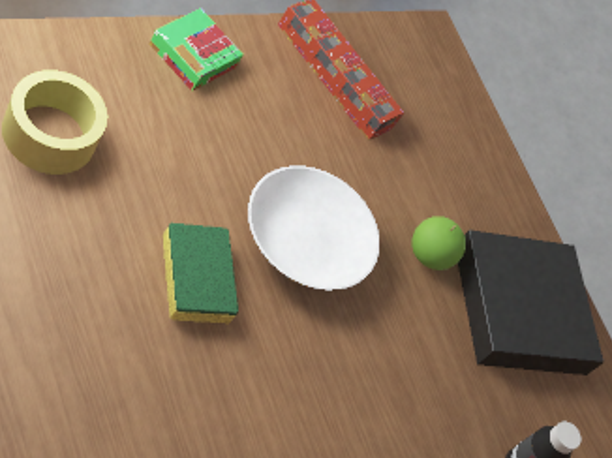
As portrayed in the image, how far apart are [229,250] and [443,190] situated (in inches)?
13.30

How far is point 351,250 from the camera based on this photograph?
1389 mm

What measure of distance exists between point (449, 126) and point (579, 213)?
1.084 meters

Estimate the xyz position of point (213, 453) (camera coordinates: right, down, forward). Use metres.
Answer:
(-0.091, 0.219, 1.204)

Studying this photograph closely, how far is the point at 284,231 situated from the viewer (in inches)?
54.15

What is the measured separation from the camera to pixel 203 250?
129.0 cm

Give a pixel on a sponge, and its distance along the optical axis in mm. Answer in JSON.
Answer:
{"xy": [199, 273], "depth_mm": 1274}

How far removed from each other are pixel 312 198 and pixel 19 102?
349mm

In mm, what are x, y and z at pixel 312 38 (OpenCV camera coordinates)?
(8, -237, 1509)

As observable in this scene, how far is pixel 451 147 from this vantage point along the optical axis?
1.562 meters

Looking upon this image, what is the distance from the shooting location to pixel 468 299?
1429 millimetres

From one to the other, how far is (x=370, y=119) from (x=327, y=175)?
0.126 meters

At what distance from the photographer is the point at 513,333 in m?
1.391

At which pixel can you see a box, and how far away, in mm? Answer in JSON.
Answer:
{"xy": [528, 305], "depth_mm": 1423}

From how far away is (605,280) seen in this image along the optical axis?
2.512 meters

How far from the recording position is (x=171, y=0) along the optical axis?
2422mm
